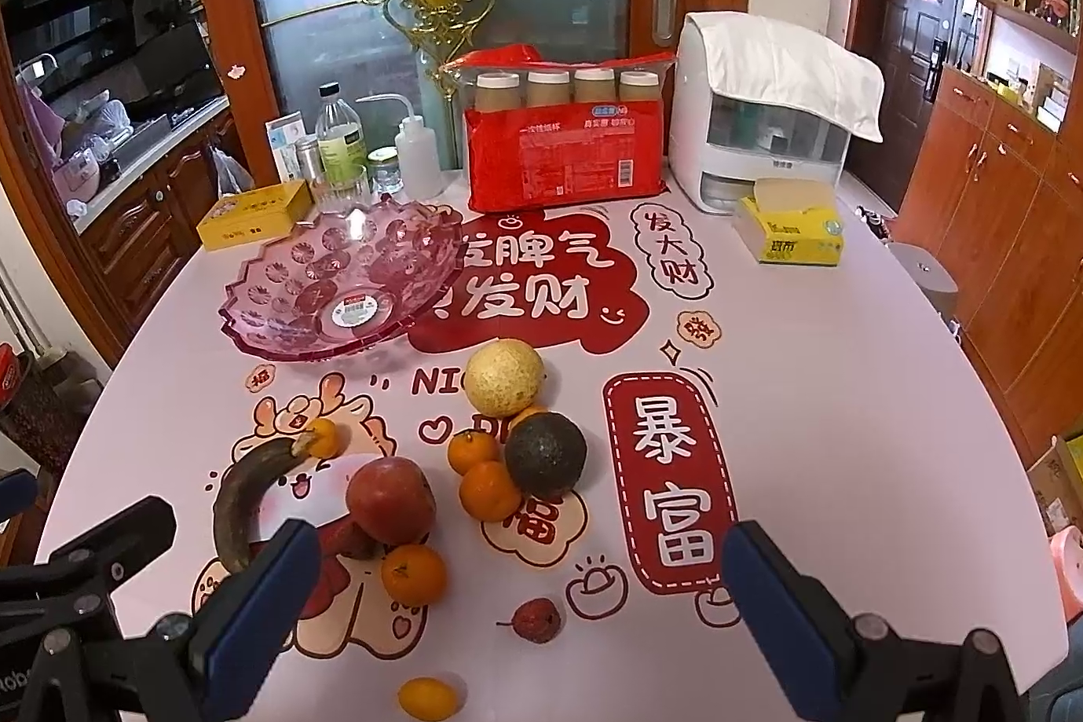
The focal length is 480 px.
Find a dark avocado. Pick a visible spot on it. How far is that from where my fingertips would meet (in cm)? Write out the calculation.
Where the fingertips would meet: pixel (524, 516), depth ≈ 12.9 cm
Dark avocado: pixel (543, 451), depth ≈ 30.9 cm
Forward = object depth - fingertip depth = 30.9 - 12.9 = 18.0 cm
Right of the fingertips ≈ 1.3 cm
Down from the fingertips ≈ 0.7 cm
Straight-line distance = √(forward² + right² + down²) = √(18.0² + 1.3² + 0.7²) = 18.1 cm
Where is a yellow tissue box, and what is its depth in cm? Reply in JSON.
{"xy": [792, 224], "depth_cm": 52.6}
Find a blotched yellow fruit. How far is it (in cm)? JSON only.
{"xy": [425, 699], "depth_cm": 24.5}
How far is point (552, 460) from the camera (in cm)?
30.7
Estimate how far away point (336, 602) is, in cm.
31.0
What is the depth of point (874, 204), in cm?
211.5
